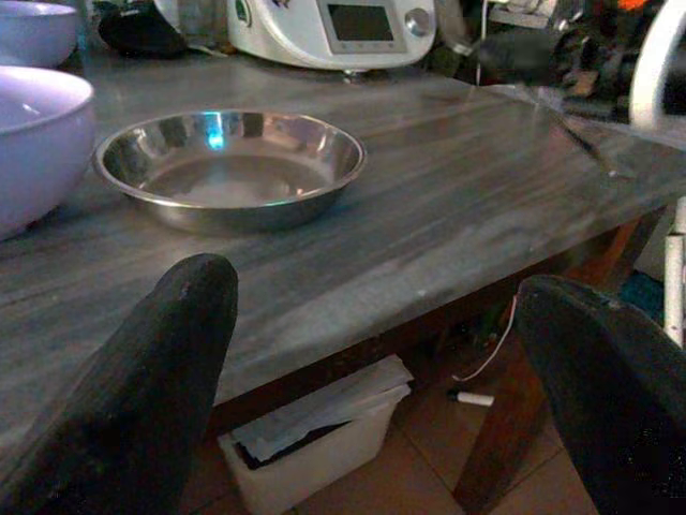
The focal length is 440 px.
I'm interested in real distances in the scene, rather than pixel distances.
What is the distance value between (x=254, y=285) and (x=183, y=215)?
0.055 m

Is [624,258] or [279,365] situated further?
[624,258]

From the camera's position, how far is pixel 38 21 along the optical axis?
17.28 inches

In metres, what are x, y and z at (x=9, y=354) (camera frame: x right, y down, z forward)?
(-0.118, 0.035, 0.152)

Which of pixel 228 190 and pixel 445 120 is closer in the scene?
pixel 228 190

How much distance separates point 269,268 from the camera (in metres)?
0.205

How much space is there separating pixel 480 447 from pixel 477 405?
30.1 centimetres

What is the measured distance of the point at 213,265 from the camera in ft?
0.296

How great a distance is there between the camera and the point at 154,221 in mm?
228

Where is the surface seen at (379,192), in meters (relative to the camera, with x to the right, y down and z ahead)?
(0.022, -0.040, 0.277)

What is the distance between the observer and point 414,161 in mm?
324

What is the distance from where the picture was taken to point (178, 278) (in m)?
0.082

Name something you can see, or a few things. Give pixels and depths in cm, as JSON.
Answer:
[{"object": "steel dish", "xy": [230, 166], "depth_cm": 27.8}]

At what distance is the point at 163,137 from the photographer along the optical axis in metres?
0.273

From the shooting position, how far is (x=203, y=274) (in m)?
0.086

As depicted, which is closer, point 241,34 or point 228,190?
point 228,190

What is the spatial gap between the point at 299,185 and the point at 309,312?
0.116 meters

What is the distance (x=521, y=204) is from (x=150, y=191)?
228mm
